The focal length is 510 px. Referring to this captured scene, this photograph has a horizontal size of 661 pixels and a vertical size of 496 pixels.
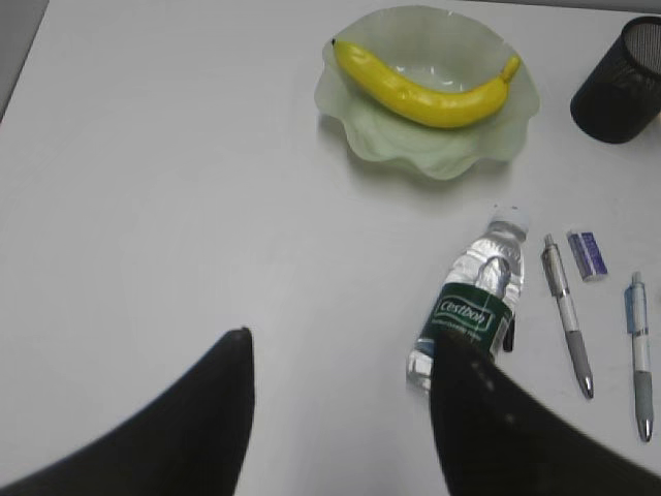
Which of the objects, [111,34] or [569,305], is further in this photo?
[111,34]

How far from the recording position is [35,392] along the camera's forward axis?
394 millimetres

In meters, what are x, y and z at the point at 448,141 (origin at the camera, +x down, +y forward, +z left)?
(-0.091, 0.525, -0.122)

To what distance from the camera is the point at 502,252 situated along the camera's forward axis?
0.416 m

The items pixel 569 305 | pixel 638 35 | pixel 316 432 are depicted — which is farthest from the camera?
pixel 638 35

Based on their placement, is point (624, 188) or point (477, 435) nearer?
point (477, 435)

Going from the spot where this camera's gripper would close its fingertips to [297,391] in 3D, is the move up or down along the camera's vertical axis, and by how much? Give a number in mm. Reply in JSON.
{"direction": "down", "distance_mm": 95}

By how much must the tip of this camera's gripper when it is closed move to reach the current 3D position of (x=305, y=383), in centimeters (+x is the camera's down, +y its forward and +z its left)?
(9.0, 29.0, 2.3)

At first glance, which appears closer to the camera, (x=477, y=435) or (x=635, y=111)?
(x=477, y=435)

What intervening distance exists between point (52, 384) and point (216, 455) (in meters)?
0.374

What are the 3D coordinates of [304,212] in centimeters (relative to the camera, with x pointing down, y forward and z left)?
(-1.6, 48.1, 2.5)

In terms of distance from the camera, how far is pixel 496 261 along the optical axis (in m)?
0.409

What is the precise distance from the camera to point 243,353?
0.344 feet

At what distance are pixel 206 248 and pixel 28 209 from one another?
0.540ft

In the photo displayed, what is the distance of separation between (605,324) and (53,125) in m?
0.550

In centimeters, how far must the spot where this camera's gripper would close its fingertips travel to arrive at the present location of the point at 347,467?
30.2

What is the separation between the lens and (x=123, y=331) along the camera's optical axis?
419 mm

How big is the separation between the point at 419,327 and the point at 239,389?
0.352 metres

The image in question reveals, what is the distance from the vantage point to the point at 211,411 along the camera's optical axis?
8.6 centimetres

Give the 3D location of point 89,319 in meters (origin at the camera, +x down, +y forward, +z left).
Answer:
(0.075, 0.422, 0.199)

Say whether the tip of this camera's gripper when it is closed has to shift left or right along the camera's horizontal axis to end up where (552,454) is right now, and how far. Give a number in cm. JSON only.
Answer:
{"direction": "right", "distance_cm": 2.8}

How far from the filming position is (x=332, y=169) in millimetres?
503

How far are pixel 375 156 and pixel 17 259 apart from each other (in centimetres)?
32.4

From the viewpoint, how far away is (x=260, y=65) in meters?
0.556

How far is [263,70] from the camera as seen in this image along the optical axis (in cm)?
55.3

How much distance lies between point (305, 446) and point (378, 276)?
0.154m

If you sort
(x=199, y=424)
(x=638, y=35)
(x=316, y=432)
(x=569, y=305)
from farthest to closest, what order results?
(x=638, y=35) → (x=569, y=305) → (x=316, y=432) → (x=199, y=424)
